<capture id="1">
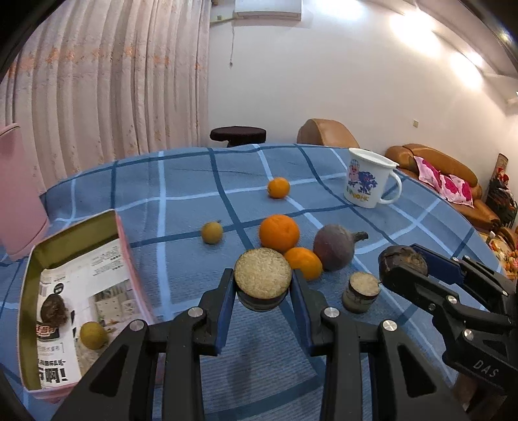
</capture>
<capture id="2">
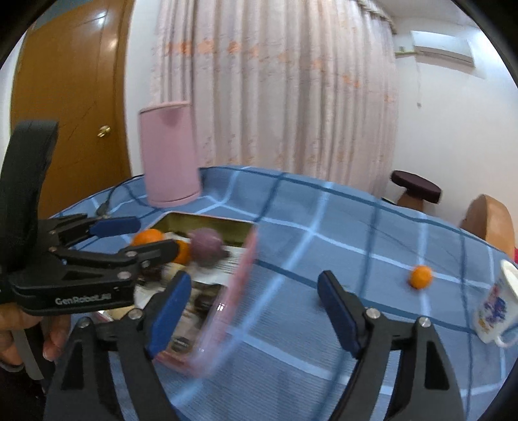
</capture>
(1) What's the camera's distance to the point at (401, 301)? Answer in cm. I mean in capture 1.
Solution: It's 16.5 centimetres away.
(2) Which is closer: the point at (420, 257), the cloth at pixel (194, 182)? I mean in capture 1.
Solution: The point at (420, 257) is in front.
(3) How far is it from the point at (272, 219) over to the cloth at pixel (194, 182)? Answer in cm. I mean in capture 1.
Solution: I'd say 19.6 centimetres.
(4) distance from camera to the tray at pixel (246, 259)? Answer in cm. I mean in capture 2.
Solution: About 22.1 centimetres from the camera.
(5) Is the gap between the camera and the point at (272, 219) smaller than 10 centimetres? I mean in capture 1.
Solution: No.
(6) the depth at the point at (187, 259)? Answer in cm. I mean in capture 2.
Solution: 25.4 centimetres or so.
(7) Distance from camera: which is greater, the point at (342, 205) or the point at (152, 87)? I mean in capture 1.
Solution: The point at (152, 87) is further.
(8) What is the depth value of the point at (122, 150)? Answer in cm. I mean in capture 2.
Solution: Maybe 88.5 centimetres.
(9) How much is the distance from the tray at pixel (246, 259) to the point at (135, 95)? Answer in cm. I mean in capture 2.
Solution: Roughly 111.4 centimetres in a straight line.
